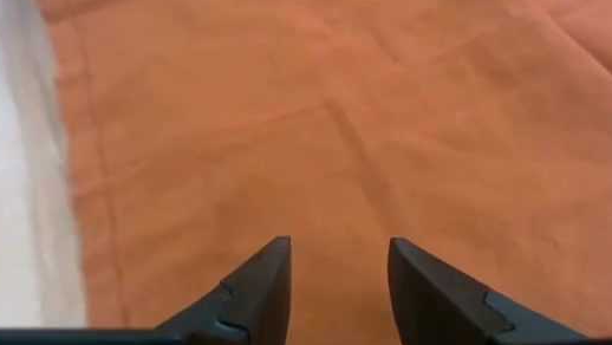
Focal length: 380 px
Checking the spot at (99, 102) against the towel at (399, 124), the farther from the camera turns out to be the spot at (99, 102).
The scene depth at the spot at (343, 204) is 145 millimetres.
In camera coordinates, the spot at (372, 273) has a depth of 132 millimetres.
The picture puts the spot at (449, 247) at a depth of 134 millimetres.
